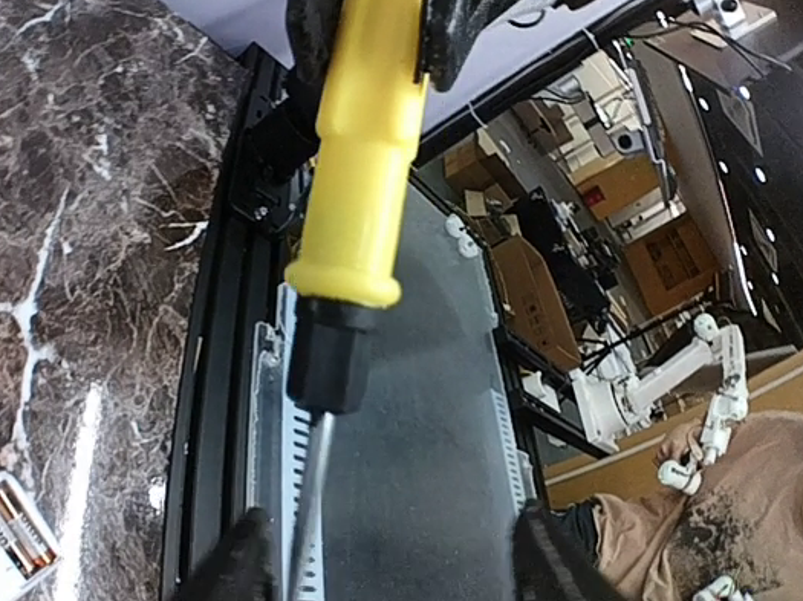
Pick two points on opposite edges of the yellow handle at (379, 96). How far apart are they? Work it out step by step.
Actual span ≈ 1.5 cm
Opposite edges: (325, 89), (422, 102)
Apparent span = √((422 − 325)² + (102 − 89)²) = 98 px
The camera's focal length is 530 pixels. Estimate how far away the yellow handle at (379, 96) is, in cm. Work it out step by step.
Distance = focal length × actual span ÷ apparent span = 530 × 1.5 ÷ 98 = 8.1 cm
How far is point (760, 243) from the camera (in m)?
4.739
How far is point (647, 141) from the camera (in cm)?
60.5
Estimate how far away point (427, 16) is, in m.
0.070
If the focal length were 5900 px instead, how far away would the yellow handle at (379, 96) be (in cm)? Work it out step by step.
Distance = focal length × actual span ÷ apparent span = 5900 × 1.5 ÷ 98 = 90.3 cm
